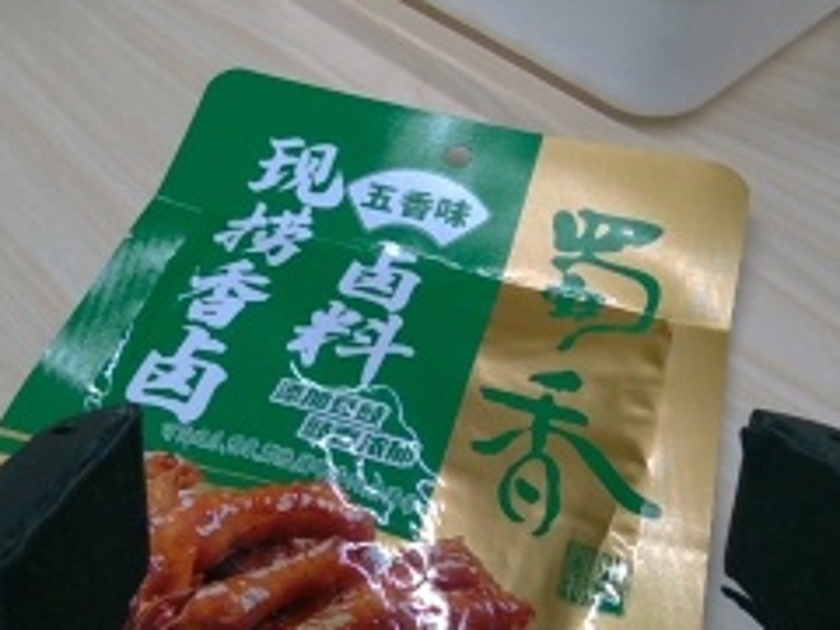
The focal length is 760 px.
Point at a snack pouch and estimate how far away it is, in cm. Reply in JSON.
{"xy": [407, 306], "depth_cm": 19.7}
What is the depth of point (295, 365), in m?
0.18
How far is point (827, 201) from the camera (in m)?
0.22
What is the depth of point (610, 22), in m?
0.22
